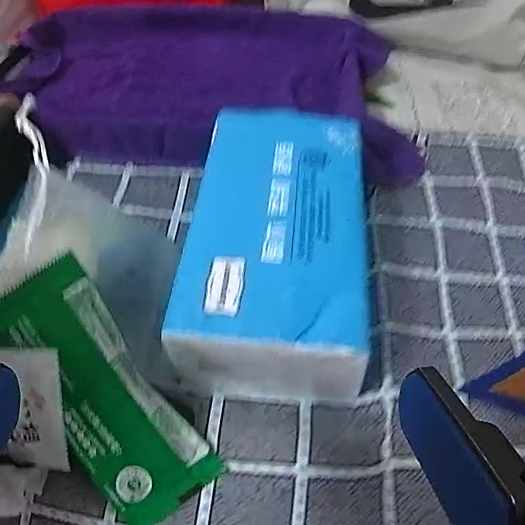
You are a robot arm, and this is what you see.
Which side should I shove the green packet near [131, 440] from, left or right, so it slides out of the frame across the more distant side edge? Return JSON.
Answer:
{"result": "left"}
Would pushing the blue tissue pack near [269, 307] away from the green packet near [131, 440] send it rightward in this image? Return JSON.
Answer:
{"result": "yes"}
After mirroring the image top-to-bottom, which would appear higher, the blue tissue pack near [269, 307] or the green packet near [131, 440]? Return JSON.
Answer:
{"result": "the green packet"}
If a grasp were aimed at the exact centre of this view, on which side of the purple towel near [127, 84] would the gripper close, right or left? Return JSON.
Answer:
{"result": "right"}
